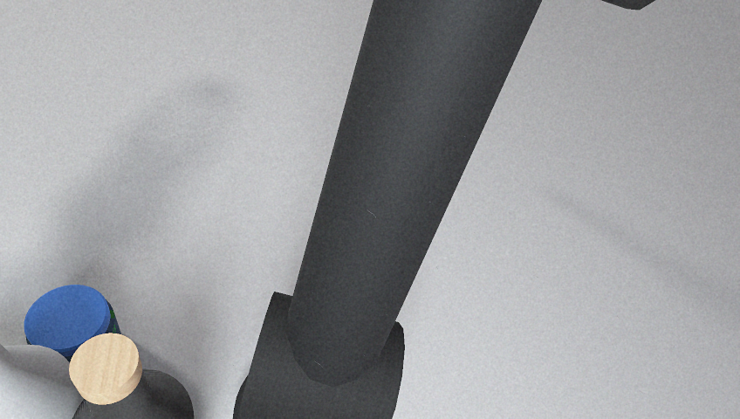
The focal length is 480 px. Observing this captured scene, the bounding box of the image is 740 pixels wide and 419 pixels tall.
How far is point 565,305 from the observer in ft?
2.355

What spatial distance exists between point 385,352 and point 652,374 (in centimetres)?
50.7

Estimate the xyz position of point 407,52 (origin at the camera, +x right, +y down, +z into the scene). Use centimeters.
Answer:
(1.8, -7.3, 22.5)

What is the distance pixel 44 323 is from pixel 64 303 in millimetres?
23

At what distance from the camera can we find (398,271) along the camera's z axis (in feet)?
0.978

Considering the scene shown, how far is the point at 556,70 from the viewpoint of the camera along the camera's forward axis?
3.753ft

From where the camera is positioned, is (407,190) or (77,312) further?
(77,312)

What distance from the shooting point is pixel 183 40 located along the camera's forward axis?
86.7 cm

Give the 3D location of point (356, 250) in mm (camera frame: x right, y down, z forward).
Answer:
(-8, 24, 286)

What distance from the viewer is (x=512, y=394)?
23.97 inches

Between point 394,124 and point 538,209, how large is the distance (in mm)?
652

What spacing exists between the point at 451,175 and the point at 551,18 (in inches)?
48.81

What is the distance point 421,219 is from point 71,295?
364 mm

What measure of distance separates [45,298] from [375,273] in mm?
341

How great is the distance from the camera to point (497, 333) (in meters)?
0.658

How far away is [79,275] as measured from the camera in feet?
1.845

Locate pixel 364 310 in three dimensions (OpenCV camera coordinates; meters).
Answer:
(-0.004, 0.065, 0.312)

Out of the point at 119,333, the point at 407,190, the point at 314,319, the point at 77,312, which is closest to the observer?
the point at 407,190

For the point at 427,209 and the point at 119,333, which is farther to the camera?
the point at 119,333

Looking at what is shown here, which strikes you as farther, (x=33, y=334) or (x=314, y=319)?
(x=33, y=334)

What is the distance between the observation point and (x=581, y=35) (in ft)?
4.249

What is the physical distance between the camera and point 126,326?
0.541m

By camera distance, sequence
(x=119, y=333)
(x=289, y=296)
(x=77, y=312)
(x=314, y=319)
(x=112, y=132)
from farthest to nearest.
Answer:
(x=112, y=132) > (x=119, y=333) > (x=77, y=312) > (x=289, y=296) > (x=314, y=319)
